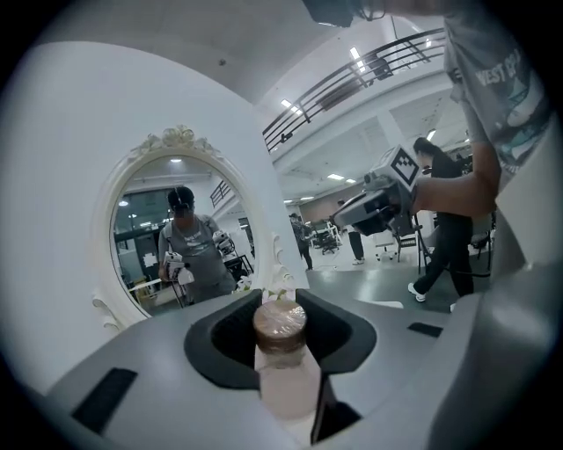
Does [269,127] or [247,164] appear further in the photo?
[269,127]

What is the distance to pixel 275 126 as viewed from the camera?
2788mm

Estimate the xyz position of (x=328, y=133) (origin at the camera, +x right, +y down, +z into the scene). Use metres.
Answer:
(0.834, -1.614, 1.958)

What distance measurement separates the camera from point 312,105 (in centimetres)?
209.7

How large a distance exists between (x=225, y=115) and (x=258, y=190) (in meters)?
0.40

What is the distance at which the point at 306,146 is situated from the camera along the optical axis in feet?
7.46

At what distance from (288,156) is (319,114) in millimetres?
1051

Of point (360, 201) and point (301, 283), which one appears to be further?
point (301, 283)

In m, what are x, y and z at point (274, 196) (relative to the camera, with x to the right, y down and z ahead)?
(-0.027, -0.140, 0.620)

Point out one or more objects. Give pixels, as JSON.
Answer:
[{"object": "oval white-framed mirror", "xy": [175, 233]}, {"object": "container", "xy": [284, 360]}]

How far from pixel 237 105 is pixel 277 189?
53.3 cm

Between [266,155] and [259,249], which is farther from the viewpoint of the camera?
[266,155]

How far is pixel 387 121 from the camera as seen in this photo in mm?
1258

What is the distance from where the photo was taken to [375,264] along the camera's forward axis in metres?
2.61

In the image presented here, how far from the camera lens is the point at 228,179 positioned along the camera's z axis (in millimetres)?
450

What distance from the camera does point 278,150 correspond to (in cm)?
261.4

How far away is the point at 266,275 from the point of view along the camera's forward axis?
0.45 metres

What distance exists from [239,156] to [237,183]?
0.433ft
